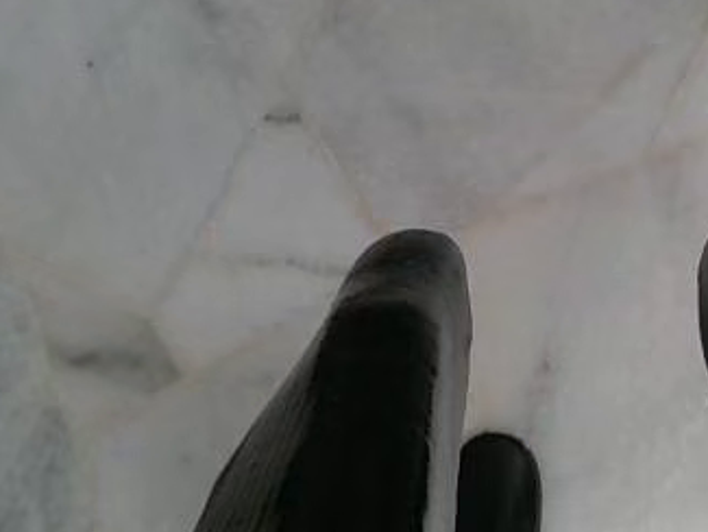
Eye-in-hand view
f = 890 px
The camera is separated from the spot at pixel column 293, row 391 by 7 cm.
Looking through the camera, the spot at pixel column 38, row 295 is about 81 cm away.
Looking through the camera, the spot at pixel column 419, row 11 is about 77 cm away.
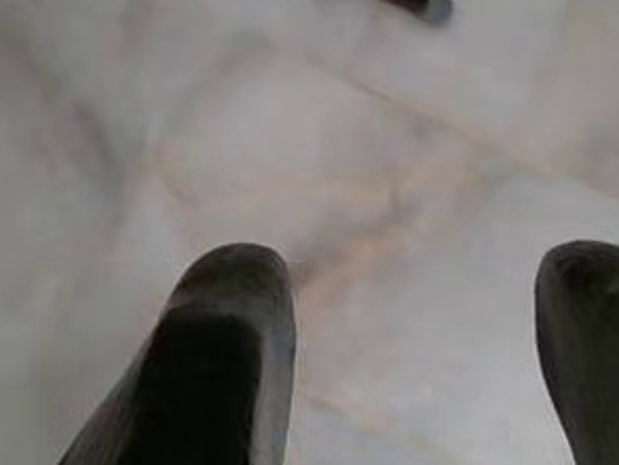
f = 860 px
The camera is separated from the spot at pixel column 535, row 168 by 68 cm.
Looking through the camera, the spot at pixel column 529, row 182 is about 68 cm away.
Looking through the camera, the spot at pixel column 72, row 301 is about 72 cm away.
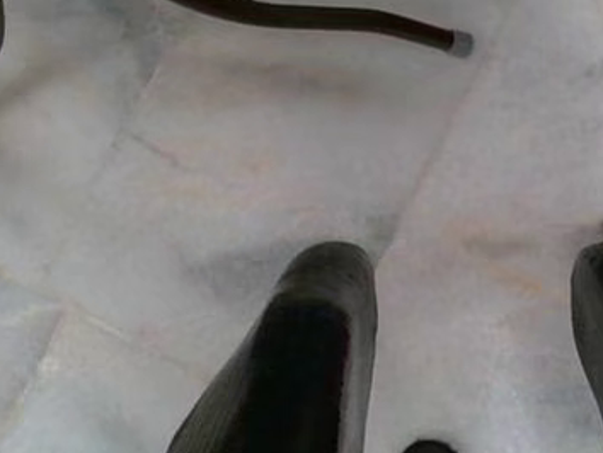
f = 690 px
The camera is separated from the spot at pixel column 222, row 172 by 76 cm.
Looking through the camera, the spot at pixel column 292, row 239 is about 72 cm away.
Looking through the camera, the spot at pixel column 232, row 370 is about 7 cm away.
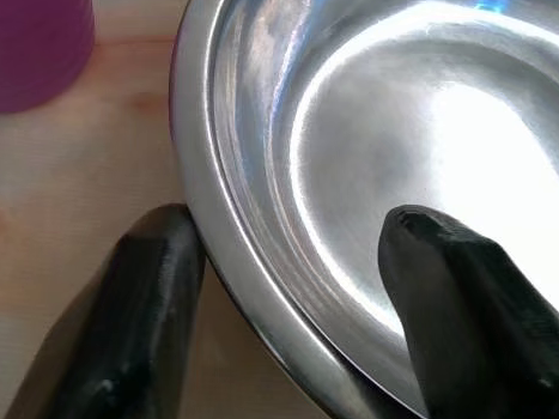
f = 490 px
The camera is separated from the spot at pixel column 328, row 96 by 15 cm.
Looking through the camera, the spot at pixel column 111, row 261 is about 7 cm away.
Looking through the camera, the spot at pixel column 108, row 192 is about 14 cm away.
